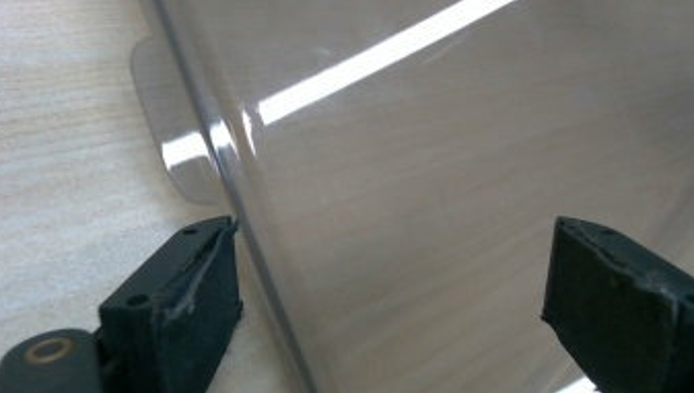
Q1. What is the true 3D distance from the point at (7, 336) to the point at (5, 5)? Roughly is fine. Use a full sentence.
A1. The vector from the point at (7, 336) to the point at (5, 5) has a length of 3 inches.

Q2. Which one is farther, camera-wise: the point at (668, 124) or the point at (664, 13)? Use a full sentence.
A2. Looking at the point at (668, 124) and the point at (664, 13), the one further back is the point at (664, 13).

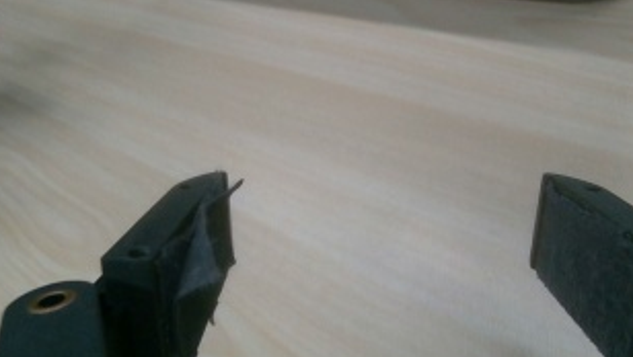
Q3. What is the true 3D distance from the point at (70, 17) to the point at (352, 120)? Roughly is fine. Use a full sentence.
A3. The vector from the point at (70, 17) to the point at (352, 120) has a length of 11 inches.

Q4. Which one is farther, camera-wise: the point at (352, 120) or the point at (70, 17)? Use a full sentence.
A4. Looking at the point at (352, 120) and the point at (70, 17), the one further back is the point at (70, 17).

